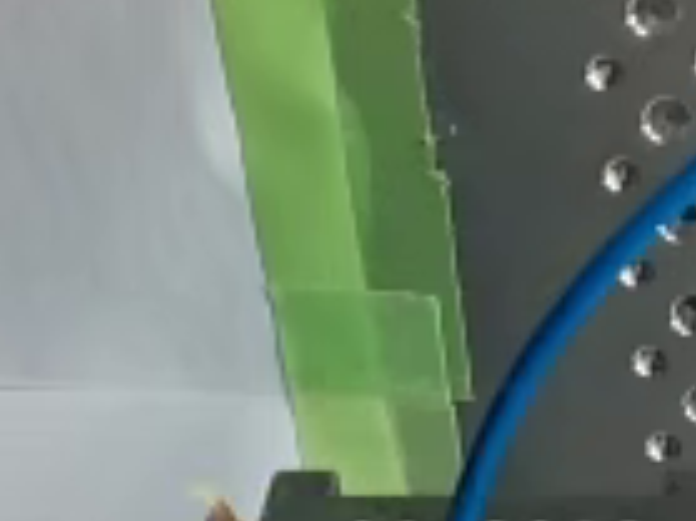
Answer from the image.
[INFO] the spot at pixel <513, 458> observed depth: 32.1 cm
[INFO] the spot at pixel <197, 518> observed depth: 36.3 cm
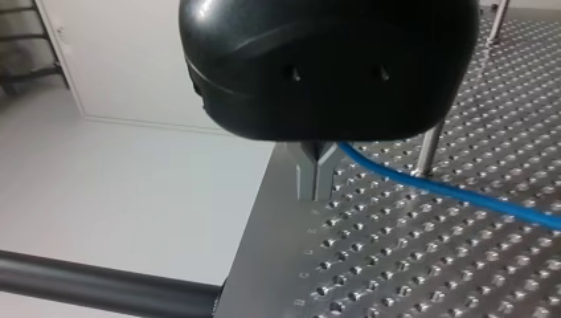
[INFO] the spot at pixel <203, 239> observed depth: 114.8 cm
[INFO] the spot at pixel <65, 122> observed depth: 162.2 cm
